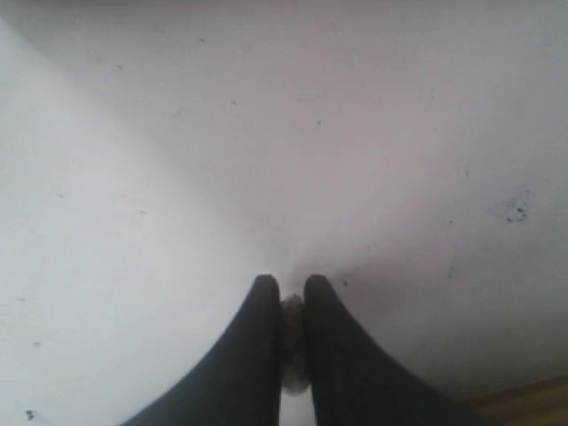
pixel (x=164, y=101) camera depth = 0.13 m
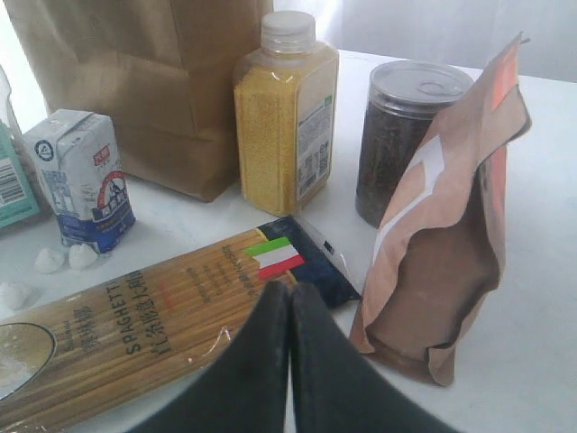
pixel (x=473, y=157) camera depth = 0.20 m
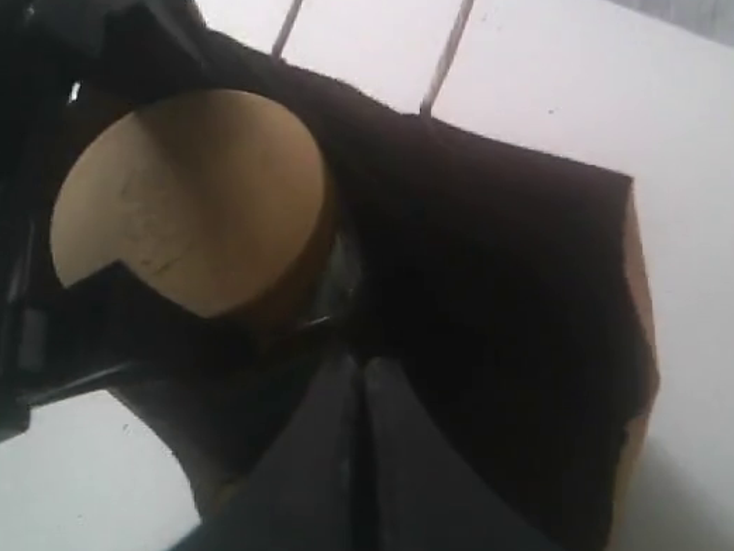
pixel (x=727, y=478) camera depth = 0.39 m
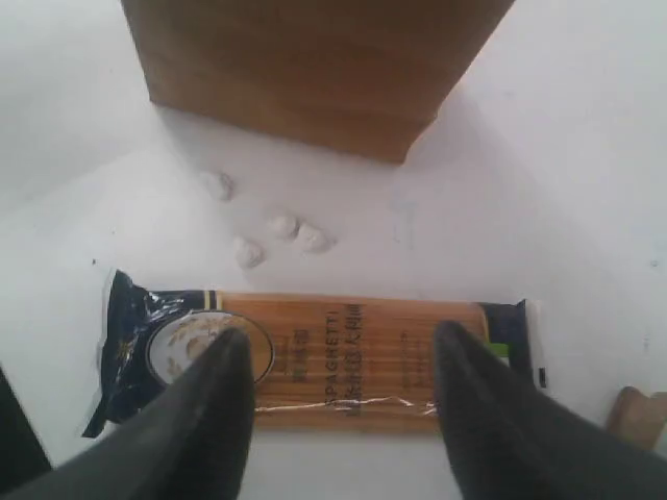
pixel (x=353, y=436) camera depth = 0.34 m
